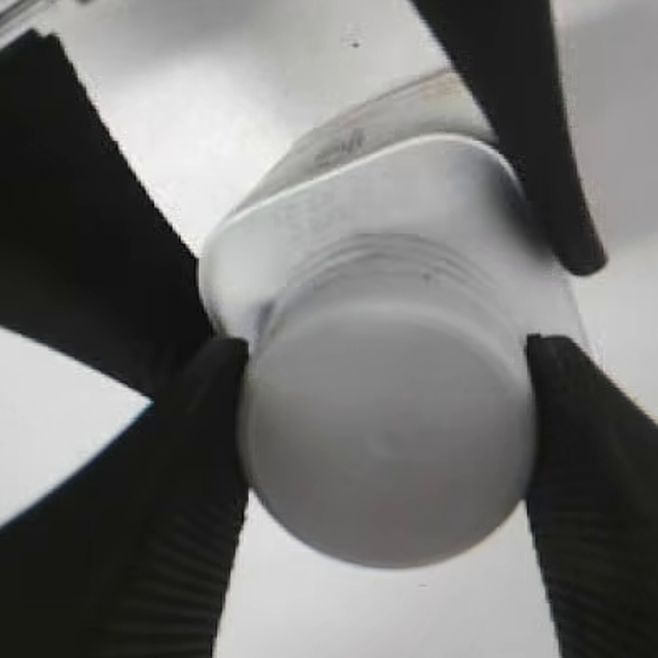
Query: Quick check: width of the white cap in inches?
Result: Around 1.4 inches
